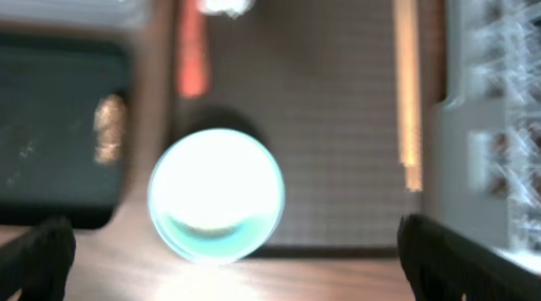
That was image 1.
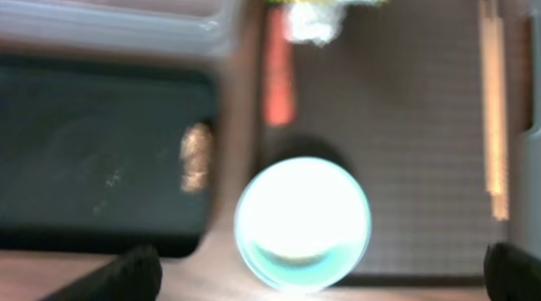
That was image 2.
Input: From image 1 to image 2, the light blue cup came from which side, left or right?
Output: Left
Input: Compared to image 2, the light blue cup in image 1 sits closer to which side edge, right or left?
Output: Left
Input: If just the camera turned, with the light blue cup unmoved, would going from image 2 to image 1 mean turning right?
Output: Yes
